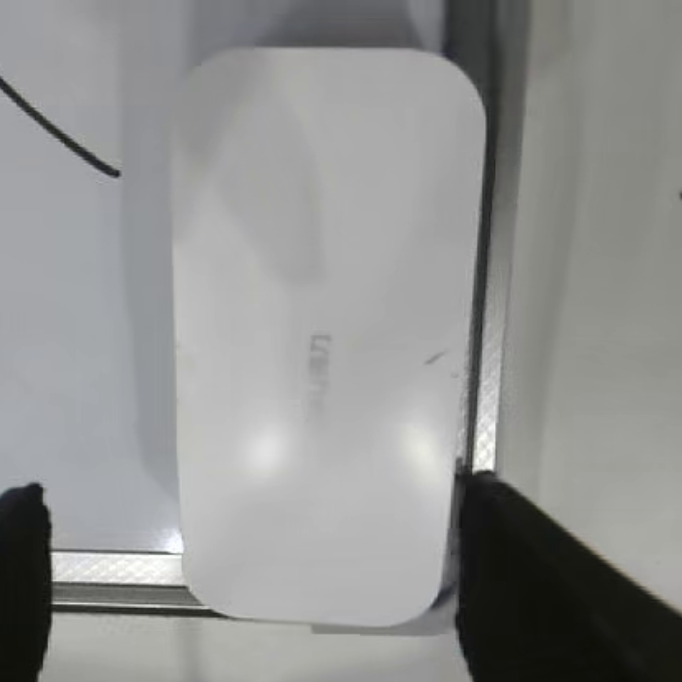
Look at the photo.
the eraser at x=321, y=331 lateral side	right
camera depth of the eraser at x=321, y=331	16.6 centimeters
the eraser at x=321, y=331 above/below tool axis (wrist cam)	up 1.1 centimeters
